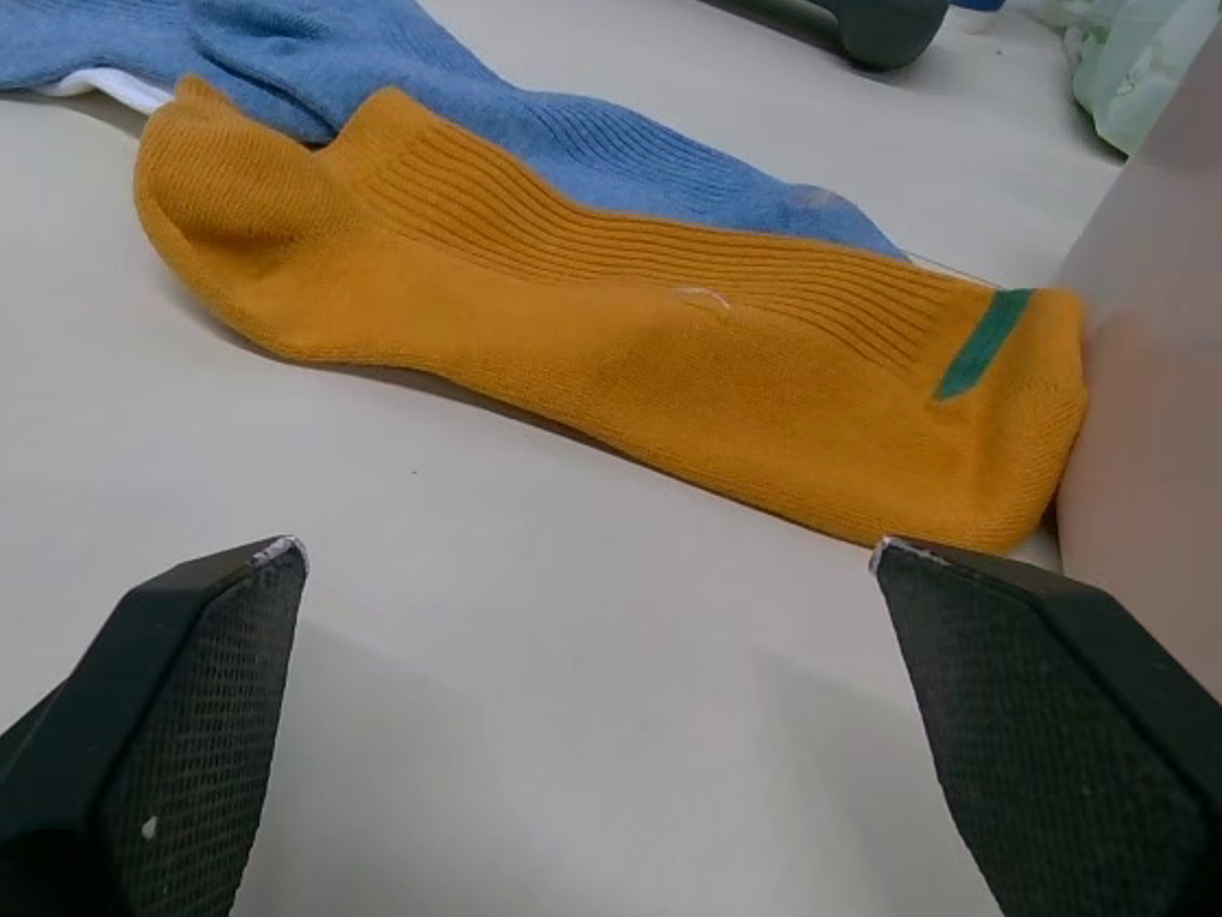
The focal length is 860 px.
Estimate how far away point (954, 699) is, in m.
0.085
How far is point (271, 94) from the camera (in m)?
0.213
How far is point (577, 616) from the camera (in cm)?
13.4
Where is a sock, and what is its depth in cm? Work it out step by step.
Location: (860, 394)
Opposite edges: (138, 168), (1068, 449)
Span in the image = sqrt((1068 - 138)**2 + (449 - 168)**2) = 972 px
Real span ~ 18.8 cm
Depth = focal length * real span / span in the image = 860 * 18.8 / 972 = 16.6 cm
